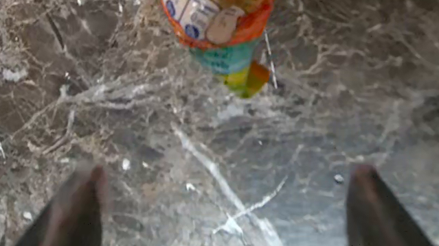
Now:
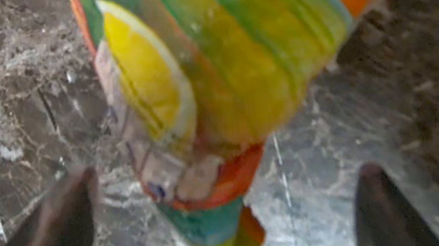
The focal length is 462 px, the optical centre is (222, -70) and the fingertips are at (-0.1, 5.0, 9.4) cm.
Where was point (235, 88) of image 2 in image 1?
out of view
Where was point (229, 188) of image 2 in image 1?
[246, 33]
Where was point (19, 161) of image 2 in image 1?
[23, 81]
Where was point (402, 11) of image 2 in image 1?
out of view
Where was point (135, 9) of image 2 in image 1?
out of view
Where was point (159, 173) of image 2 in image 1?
[195, 17]
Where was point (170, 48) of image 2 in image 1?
out of view
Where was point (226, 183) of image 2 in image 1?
[244, 30]
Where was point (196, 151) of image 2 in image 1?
out of view
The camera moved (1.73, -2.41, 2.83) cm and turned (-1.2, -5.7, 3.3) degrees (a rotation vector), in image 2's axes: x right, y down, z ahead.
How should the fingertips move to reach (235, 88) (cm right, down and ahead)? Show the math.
Match in image 1: out of view, so can't triangulate
Estimated depth ≈ 7.5 cm
Right of the camera ≈ 0.2 cm
Down from the camera ≈ 2.4 cm
Offset = (right, down, depth) - fingertips = (0.2, 2.4, 7.5) - (-0.1, 5.0, 9.4) = (0.3, -2.6, -1.9) cm
Between the fingers? no
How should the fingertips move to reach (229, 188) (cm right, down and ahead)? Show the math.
Match in image 1: (246, 33)
Lens distortion: small
Without the rotation = (246, 33) rotated by (1.2, 5.7, -3.3) degrees = (298, 21)
Parallax in y = 21 - 188 = -167 px
Pixels from centre = 21 - (-70) = 91 px
Depth = (focal length * move down - pixels from centre * move ahead) / parallax = (462 * (-2.41) - 91 * 2.83) / (-167) = (-1113.42 - 257.53) / (-167) = -1370.95 / (-167) = 8.2 cm
Right of the camera ≈ 0.1 cm
Down from the camera ≈ 4.3 cm
Offset = (right, down, depth) - fingertips = (0.1, 4.3, 8.2) - (-0.1, 5.0, 9.4) = (0.2, -0.7, -1.2) cm
Between the fingers? maybe
